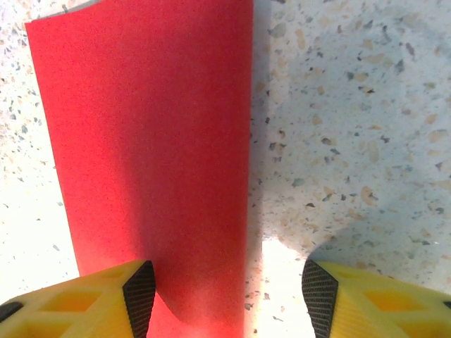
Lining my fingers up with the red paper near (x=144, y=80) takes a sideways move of 3 cm left.
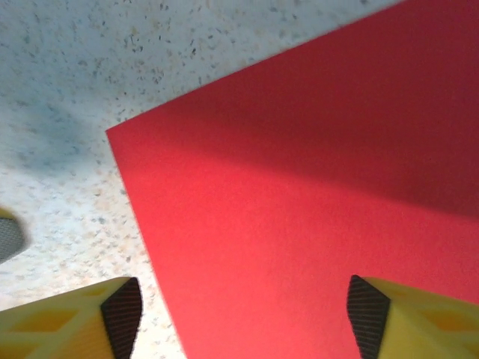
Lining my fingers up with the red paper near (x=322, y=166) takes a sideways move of 4 cm right.
